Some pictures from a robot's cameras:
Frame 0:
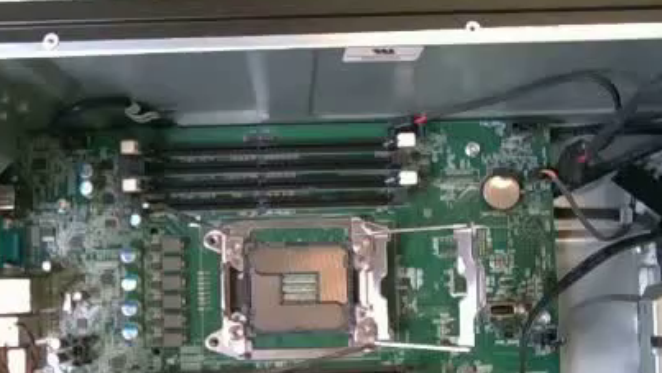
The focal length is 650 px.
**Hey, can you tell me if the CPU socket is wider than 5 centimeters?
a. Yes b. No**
a

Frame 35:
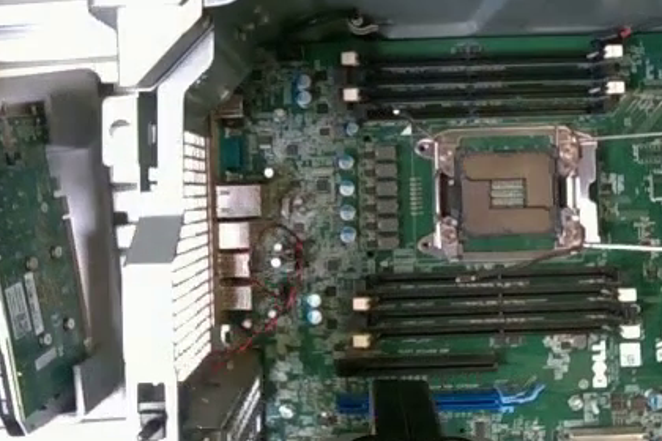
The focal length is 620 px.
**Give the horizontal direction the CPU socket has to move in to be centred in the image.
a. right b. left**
b

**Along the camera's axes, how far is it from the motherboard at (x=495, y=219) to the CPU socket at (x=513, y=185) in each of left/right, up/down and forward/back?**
Right 1.0 centimeters, up 2.0 centimeters, forward 0.1 centimeters

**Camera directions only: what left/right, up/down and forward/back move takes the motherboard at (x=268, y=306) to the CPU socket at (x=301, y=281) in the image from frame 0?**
Right 1.8 centimeters, up 1.3 centimeters, forward 0.1 centimeters

